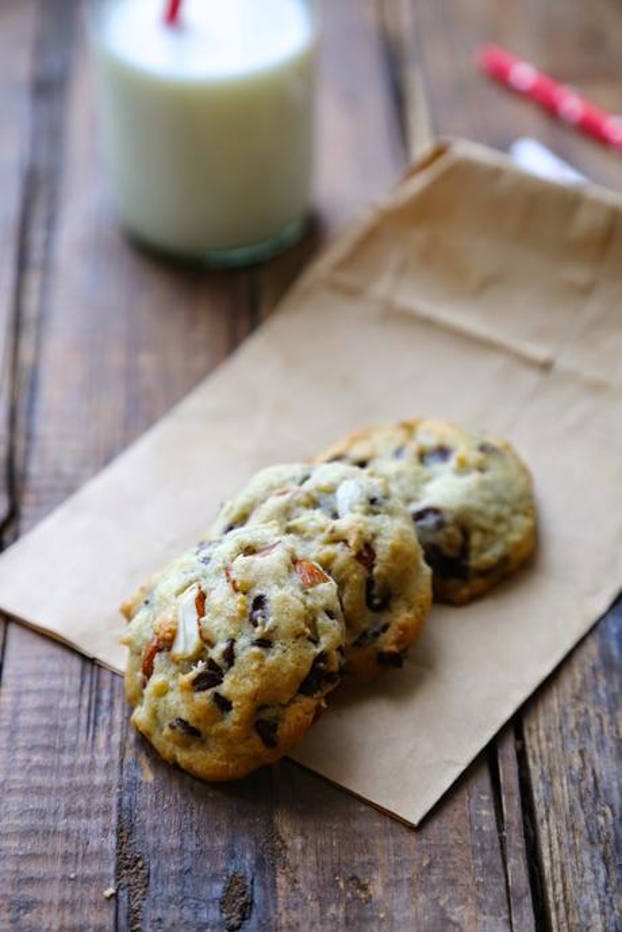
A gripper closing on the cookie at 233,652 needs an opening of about 2.7 inches.
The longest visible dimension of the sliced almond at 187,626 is 0.8 inches.
